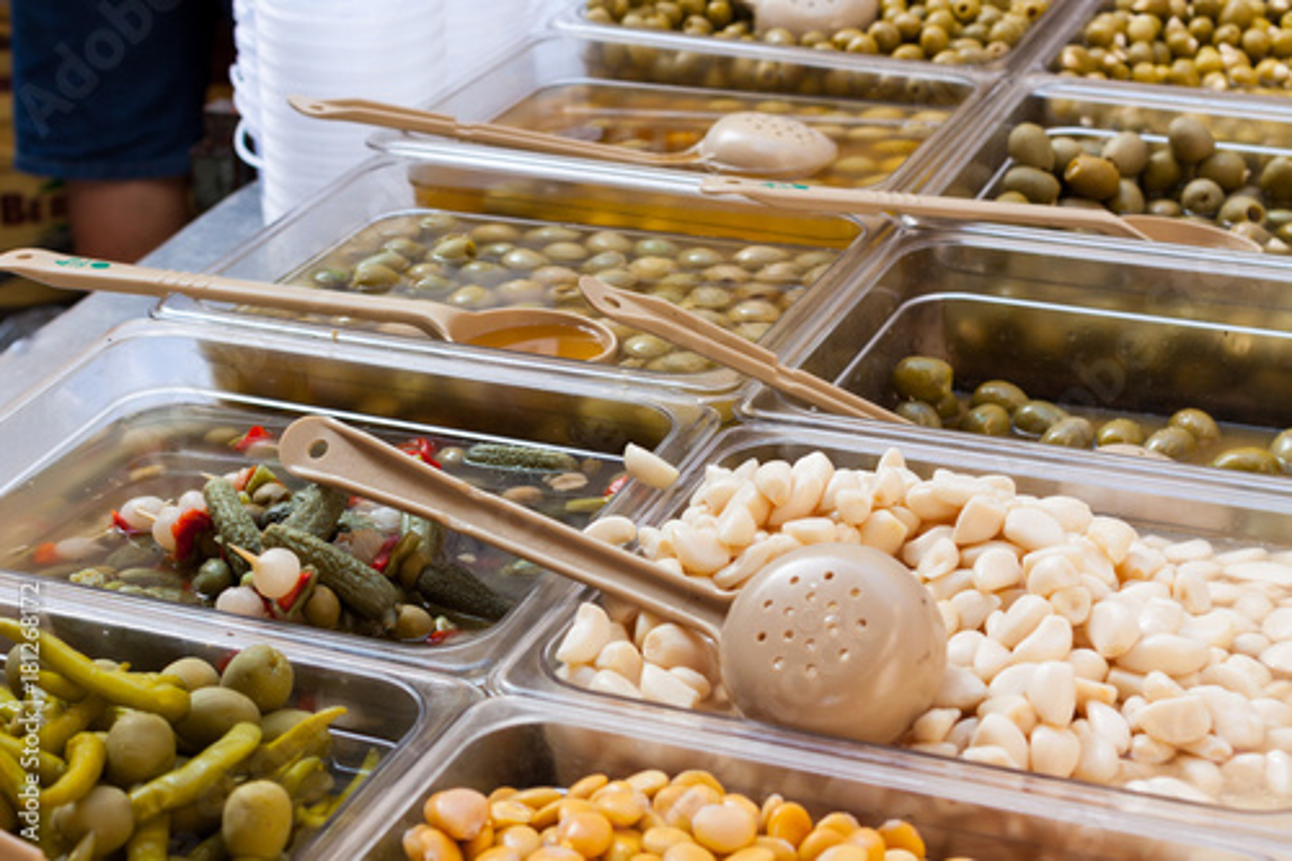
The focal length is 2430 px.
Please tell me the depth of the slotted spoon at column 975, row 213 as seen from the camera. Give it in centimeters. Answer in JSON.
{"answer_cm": 123.3}
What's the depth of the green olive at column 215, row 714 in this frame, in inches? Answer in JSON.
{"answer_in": 33.7}
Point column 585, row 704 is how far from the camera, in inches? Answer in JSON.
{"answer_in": 34.4}
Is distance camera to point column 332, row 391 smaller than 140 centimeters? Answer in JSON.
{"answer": true}
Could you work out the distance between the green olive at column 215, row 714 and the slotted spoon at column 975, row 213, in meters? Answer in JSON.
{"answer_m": 0.537}
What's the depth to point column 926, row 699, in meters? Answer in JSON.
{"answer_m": 0.864}
